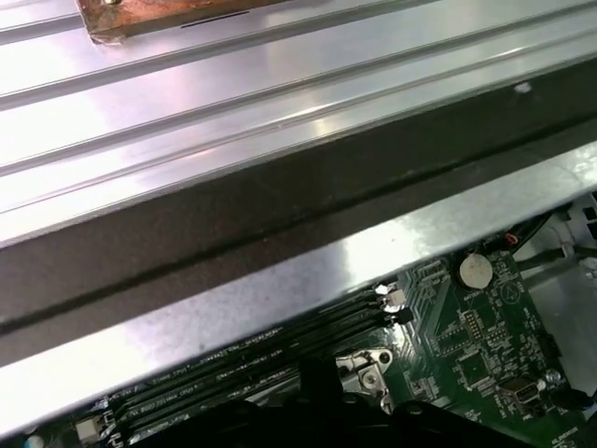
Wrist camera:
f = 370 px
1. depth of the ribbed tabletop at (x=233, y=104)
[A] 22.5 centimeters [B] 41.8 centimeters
[A] 22.5 centimeters
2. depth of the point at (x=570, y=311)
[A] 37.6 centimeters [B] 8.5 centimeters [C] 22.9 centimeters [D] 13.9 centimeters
[C] 22.9 centimeters
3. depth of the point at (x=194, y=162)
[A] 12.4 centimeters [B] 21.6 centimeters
[B] 21.6 centimeters
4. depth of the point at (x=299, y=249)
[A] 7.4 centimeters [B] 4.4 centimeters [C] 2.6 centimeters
[B] 4.4 centimeters
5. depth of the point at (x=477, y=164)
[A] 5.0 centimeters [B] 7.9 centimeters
[A] 5.0 centimeters
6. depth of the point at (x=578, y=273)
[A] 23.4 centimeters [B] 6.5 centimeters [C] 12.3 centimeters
[A] 23.4 centimeters
